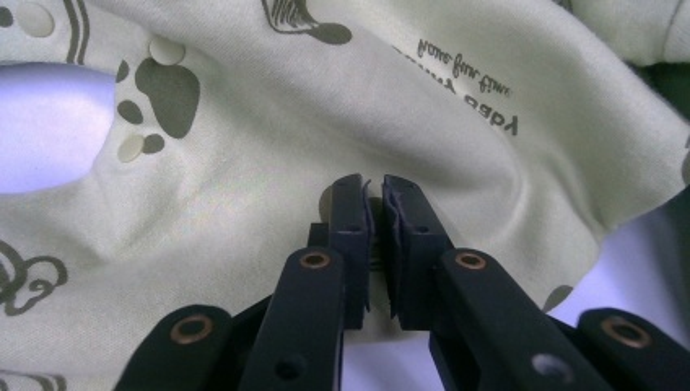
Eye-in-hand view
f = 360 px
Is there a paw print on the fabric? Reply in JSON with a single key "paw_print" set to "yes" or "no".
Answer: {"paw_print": "yes"}
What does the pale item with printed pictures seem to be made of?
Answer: It seems to be made of soft, knitted fabric, such as cotton.
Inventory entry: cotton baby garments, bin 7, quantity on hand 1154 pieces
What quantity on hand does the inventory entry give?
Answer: 1154 pieces
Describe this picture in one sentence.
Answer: A black gripper with its jaws close together is over a pale garment printed with paw prints and lettering, which lies on a whitish surface.
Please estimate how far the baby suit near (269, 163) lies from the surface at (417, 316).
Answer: 6.3 centimeters
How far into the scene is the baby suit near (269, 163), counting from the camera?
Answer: 11.2 centimeters
